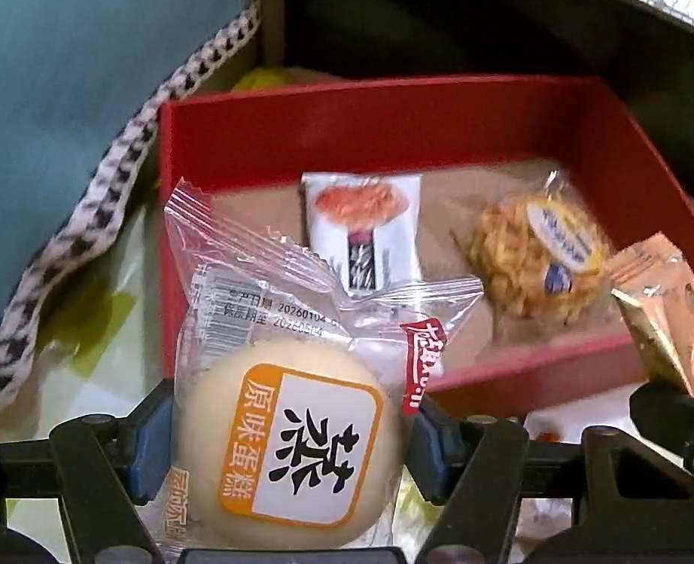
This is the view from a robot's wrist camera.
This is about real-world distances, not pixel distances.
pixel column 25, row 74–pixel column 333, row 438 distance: 199 mm
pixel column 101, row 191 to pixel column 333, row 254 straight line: 122 mm
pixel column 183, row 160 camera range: 308 mm
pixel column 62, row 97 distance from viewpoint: 216 mm
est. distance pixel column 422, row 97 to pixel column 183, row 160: 145 mm
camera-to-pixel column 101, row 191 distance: 231 mm
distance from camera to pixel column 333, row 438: 116 mm
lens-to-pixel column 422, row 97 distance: 318 mm
